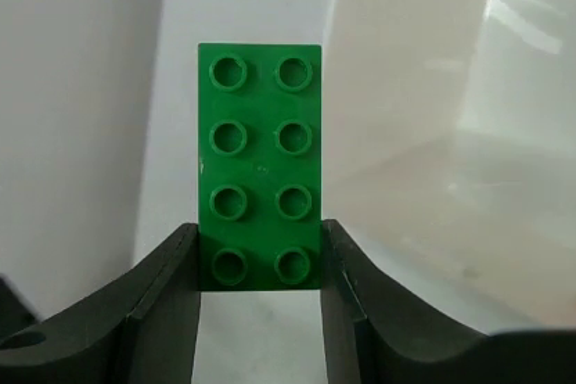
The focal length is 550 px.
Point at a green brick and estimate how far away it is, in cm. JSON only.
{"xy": [259, 168], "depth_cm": 13.9}
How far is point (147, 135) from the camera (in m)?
0.639
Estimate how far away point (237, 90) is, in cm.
13.8
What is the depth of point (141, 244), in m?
0.639
